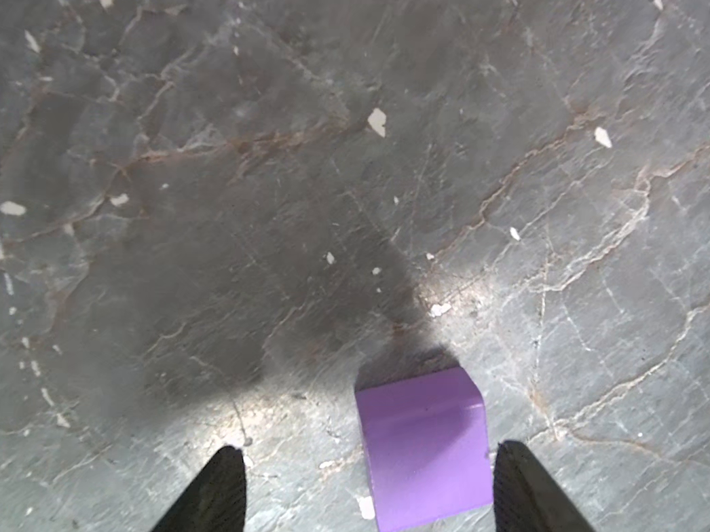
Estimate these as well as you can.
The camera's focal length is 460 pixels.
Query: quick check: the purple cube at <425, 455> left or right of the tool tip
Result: Easy: right.
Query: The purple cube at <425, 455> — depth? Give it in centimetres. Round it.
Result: I'd estimate 11cm.
